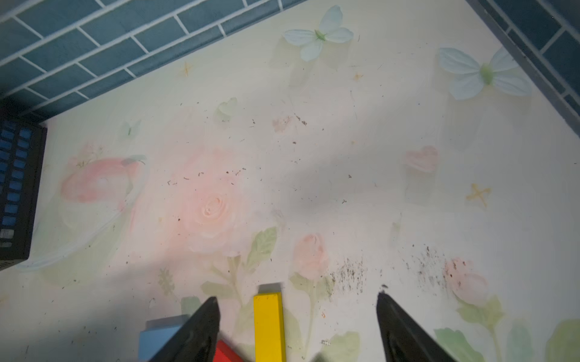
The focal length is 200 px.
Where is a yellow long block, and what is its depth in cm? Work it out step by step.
Pixel: (269, 317)
Endpoints: (254, 328), (283, 327)
Size in the image = √((283 − 254)² + (328 − 327)²) = 29 px
Physical size ≈ 3.2 cm
Depth = focal length × physical size / size in the image = 200 × 3.2 / 29 = 22.1 cm
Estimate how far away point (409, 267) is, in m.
0.22
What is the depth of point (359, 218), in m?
0.25
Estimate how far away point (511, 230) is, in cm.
21.1
